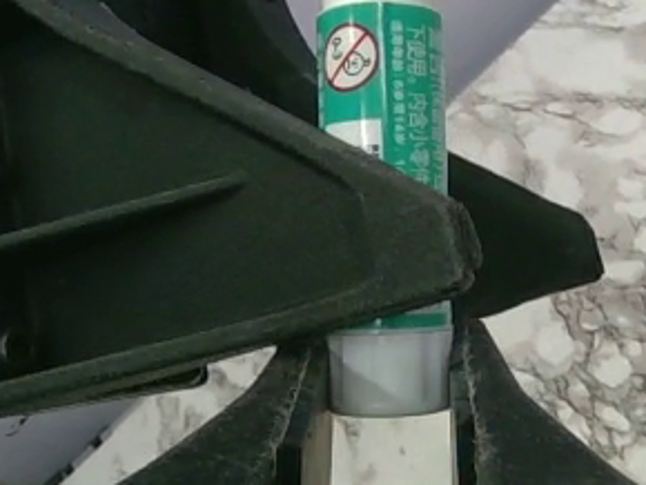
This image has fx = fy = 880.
Query: Of the two, the surface at (595, 437) and the surface at (422, 288), which one is farther back?
(A) the surface at (422, 288)
(B) the surface at (595, 437)
Result: (B) the surface at (595, 437)
Query: What's the distance from my viewpoint to the surface at (350, 70)?
(A) 127 mm
(B) 71 mm
(C) 40 mm
(D) 224 mm
Result: (A) 127 mm
Query: Please determine how far apart the surface at (288, 294) and the surface at (350, 70) are.
(A) 56 mm
(B) 34 mm
Result: (B) 34 mm
Query: What is the depth value of the surface at (239, 323)?
(A) 35 mm
(B) 66 mm
(C) 126 mm
Result: (C) 126 mm
Query: Given the surface at (161, 176) and the surface at (379, 279), return the one farther from the camera.
(A) the surface at (379, 279)
(B) the surface at (161, 176)
Result: (B) the surface at (161, 176)
